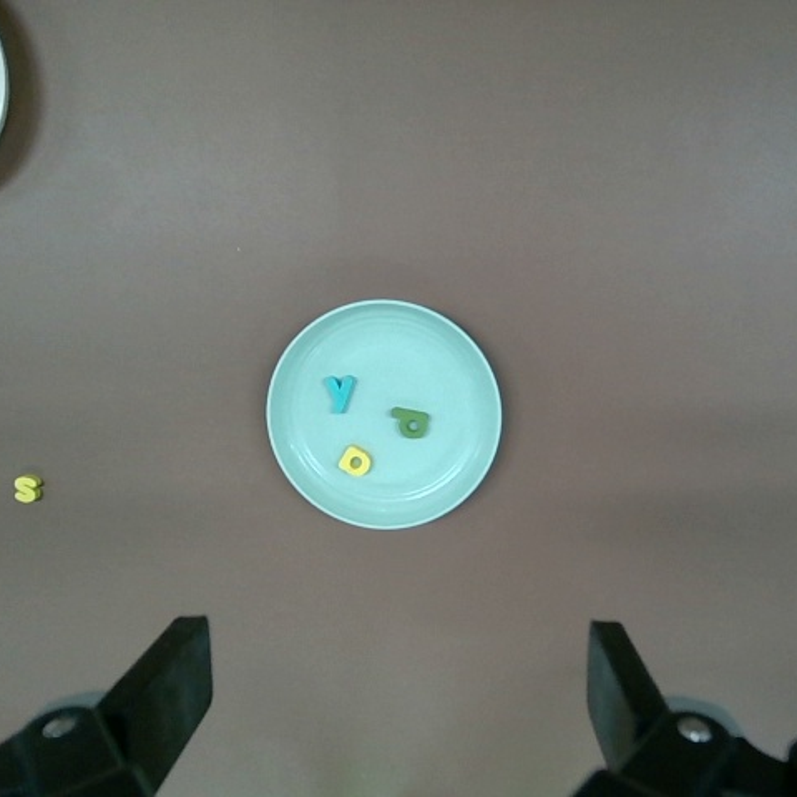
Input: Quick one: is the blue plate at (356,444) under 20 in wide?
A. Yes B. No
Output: A
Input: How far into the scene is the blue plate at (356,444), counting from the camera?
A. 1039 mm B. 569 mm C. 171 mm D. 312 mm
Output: B
